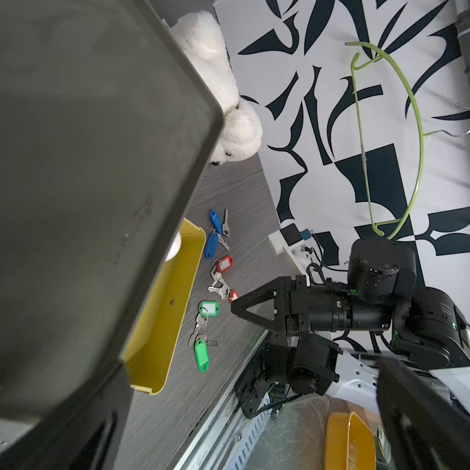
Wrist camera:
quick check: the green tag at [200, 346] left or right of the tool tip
left
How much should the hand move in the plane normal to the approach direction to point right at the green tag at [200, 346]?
left 7.8 centimeters, then down 26.8 centimeters
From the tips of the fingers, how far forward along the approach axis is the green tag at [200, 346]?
23.5 centimeters
